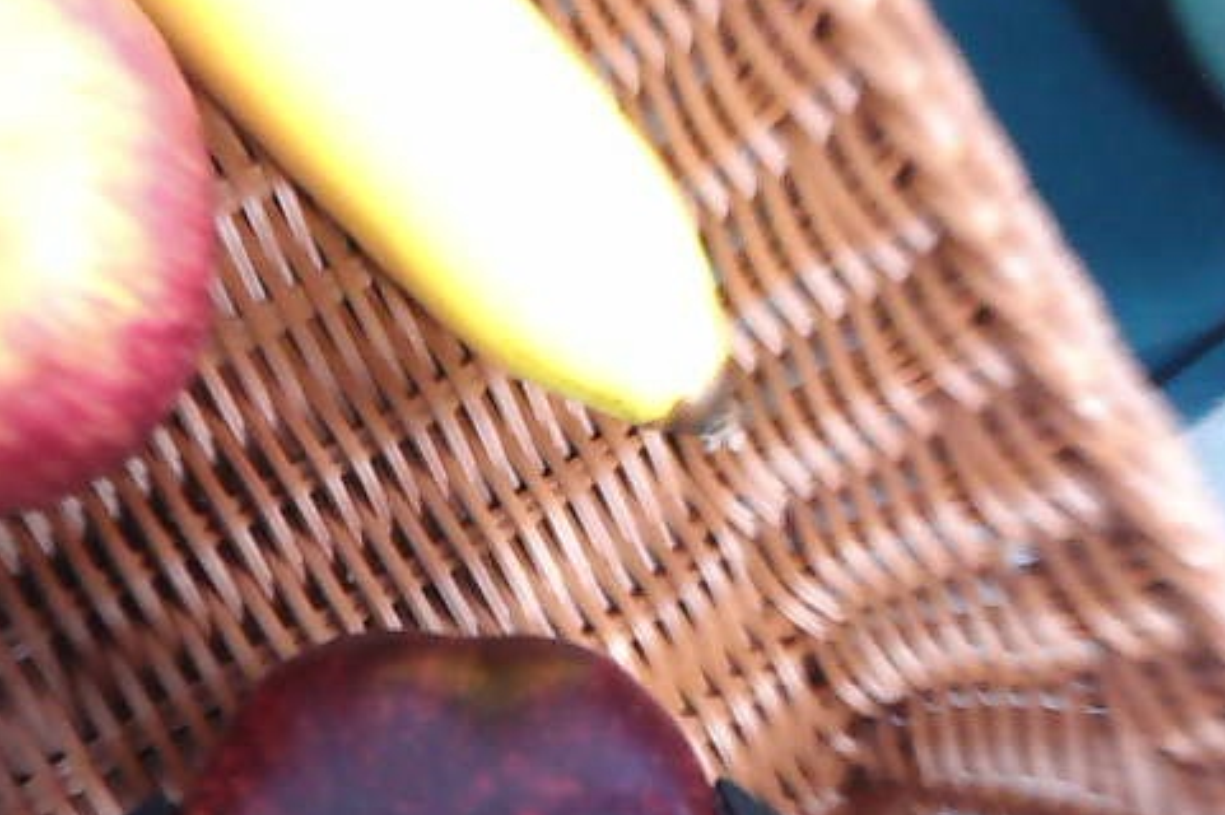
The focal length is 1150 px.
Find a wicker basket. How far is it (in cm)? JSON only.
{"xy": [933, 612], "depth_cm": 17.1}
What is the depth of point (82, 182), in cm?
11.1
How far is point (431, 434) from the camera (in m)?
0.182
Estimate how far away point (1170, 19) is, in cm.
22.3
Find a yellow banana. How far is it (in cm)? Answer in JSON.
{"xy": [390, 64], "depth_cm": 14.2}
